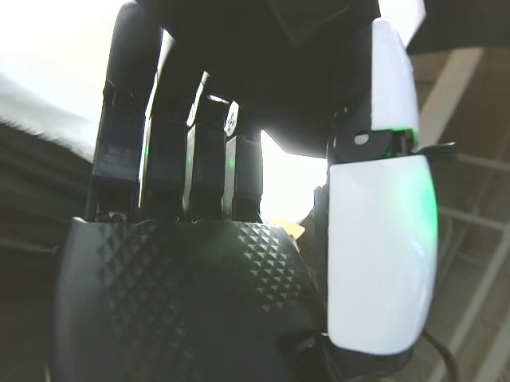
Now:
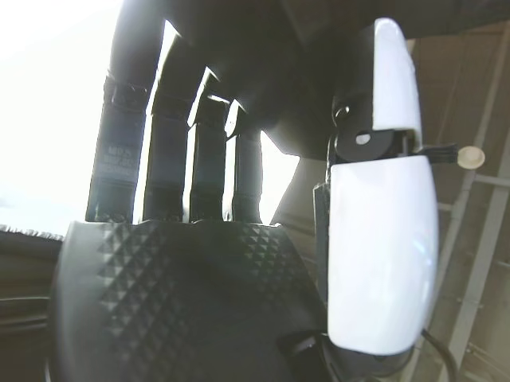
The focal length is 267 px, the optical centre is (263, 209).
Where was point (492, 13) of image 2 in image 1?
out of view
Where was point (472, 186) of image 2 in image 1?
out of view
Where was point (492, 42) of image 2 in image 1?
out of view
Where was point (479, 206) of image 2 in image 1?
out of view
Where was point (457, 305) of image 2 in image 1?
[495, 331]
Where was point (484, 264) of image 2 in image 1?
out of view
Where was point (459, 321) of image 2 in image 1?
[495, 348]
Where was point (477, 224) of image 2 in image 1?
out of view
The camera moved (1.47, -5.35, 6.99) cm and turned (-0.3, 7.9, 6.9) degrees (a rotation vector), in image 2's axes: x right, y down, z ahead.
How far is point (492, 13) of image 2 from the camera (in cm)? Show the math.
Same point in image 1: out of view, so can't triangulate
Estimated depth ≈ 81.2 cm
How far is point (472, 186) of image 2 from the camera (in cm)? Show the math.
Same point in image 1: out of view, so can't triangulate
Estimated depth ≈ 193.5 cm
